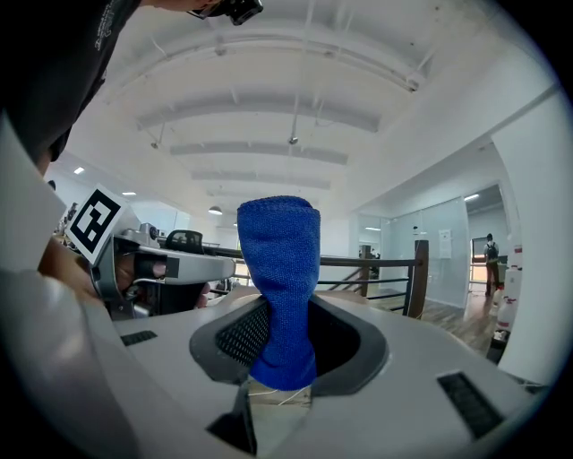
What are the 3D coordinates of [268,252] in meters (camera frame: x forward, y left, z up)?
(0.092, 0.014, -0.016)

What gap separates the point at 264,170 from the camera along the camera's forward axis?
171.77 inches

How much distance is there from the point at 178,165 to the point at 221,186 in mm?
1847

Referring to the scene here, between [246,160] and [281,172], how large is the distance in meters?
1.239

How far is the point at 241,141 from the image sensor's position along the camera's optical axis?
10.266 ft

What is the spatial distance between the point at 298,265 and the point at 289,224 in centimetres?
3.0

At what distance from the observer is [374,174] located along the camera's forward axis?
7.742 ft

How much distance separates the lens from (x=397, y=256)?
11.400ft

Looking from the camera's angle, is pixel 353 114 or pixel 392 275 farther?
pixel 392 275

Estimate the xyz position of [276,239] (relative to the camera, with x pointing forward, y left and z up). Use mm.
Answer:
(92, 8, -8)

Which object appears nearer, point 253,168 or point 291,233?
point 291,233

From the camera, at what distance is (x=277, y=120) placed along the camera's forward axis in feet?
8.179

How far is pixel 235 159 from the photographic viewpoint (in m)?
3.761

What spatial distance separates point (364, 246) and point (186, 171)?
20.164 feet

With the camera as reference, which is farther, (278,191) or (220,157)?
(278,191)

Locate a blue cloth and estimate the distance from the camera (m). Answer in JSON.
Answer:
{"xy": [279, 252], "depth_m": 0.091}

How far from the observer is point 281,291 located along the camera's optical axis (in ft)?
0.303

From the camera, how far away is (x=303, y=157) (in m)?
3.510
